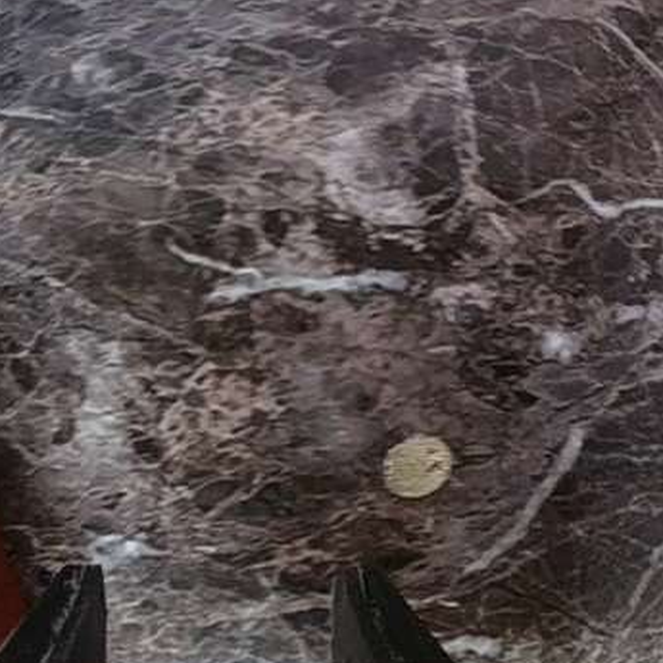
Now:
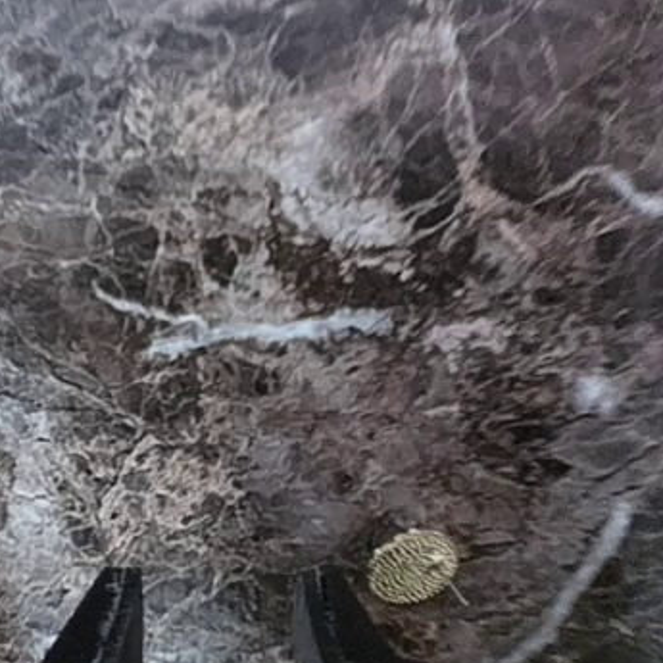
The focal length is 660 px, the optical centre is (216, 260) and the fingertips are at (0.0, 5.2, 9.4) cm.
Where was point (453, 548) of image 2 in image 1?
[448, 453]
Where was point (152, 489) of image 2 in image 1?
[208, 405]
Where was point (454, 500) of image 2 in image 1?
[448, 419]
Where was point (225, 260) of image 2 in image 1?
[279, 228]
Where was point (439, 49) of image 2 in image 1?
[452, 83]
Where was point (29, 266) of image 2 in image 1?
[111, 223]
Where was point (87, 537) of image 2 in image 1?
[147, 446]
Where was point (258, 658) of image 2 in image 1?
[287, 548]
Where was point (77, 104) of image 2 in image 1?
[160, 98]
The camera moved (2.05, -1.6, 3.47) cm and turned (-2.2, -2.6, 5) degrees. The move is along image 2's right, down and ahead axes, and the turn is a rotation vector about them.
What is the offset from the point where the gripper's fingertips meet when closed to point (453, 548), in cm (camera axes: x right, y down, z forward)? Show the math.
Same point in image 1: (448, 453)
Lens distortion: too large to triangulate
Depth ≈ 10.2 cm
Right of the camera ≈ 4.1 cm
Down from the camera ≈ 5.0 cm
From the fingertips = (right, down, depth) - fingertips = (4.1, 5.0, 10.2) - (0.0, 5.2, 9.4) = (4.1, -0.2, 0.8) cm
Between the fingers? maybe
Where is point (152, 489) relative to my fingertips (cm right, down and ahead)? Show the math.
Same point in image 1: (208, 405)
Lens distortion: small
Corrected for the turn = (208, 405) rotated by (2.2, 2.6, -5) degrees = (249, 378)
Disparity in y = 378 - 489 = -111 px
Pixels from centre = 378 - 260 = 118 px
Depth = (focal length × move down - pixels from centre × move ahead) / disparity = (660 × (-1.6) - 118 × 3.47) / (-111) = (-1056 - 409.46) / (-111) = -1465.46 / (-111) = 13.2 cm
Right of the camera ≈ -1.3 cm
Down from the camera ≈ 4.8 cm
From the fingertips = (right, down, depth) - fingertips = (-1.3, 4.8, 13.2) - (0.0, 5.2, 9.4) = (-1.3, -0.4, 3.8) cm
Between the fingers? no
